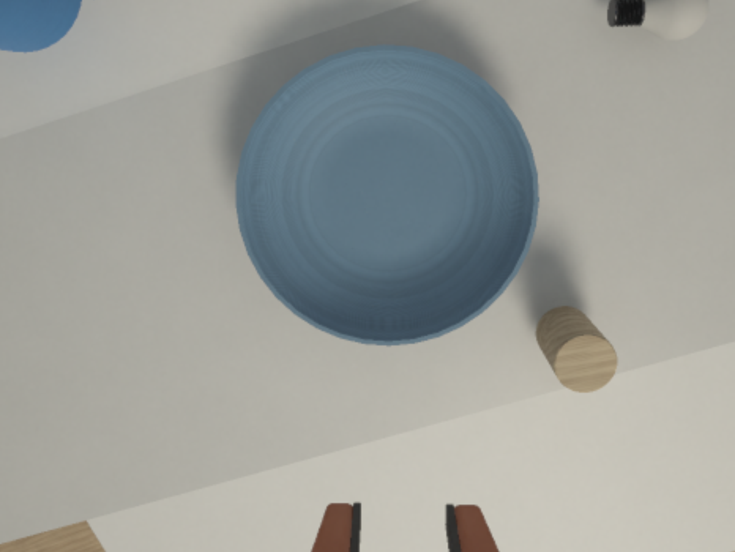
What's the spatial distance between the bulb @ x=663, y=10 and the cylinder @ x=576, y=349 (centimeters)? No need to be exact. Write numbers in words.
twenty centimetres
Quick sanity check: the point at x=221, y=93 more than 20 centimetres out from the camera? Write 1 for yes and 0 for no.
1
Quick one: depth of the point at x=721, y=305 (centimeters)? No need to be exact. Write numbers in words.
forty-three centimetres
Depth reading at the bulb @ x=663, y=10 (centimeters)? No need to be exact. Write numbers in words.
thirty-six centimetres
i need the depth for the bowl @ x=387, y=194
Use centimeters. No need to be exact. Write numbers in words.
forty-two centimetres
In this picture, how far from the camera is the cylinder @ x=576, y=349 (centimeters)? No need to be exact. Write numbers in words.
thirty-nine centimetres
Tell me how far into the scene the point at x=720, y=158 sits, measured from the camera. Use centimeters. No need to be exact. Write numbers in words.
forty-one centimetres
